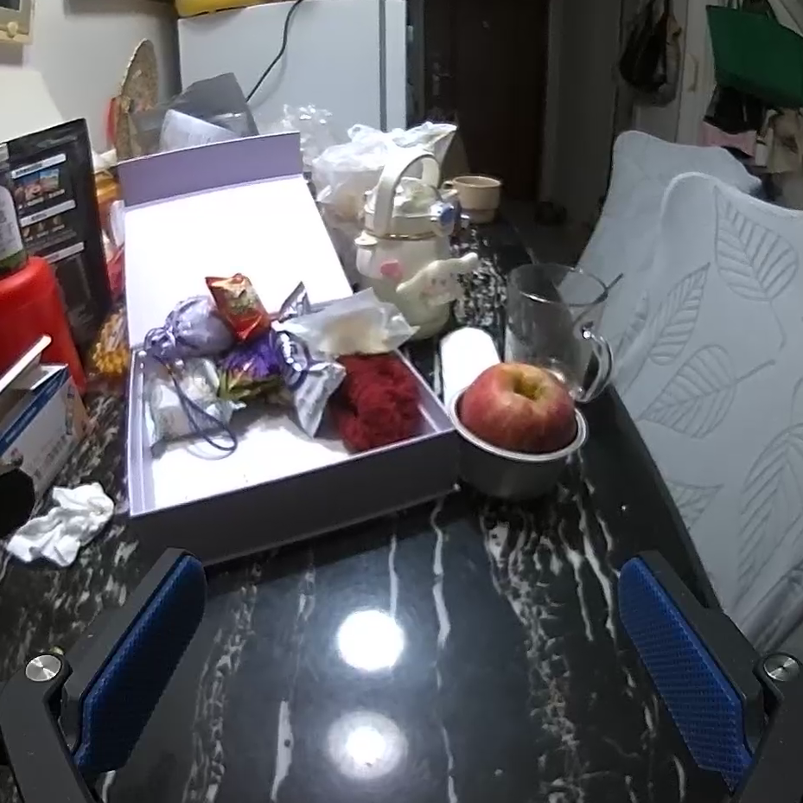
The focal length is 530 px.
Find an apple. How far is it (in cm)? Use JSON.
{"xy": [517, 408], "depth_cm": 33.0}
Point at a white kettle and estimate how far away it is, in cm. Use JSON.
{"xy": [406, 260], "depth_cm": 49.1}
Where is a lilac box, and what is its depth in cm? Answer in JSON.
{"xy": [229, 206], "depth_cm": 55.2}
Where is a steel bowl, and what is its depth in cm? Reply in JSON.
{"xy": [507, 474], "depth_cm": 34.2}
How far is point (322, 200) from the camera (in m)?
0.575
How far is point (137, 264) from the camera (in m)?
0.490
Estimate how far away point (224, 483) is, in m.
0.381
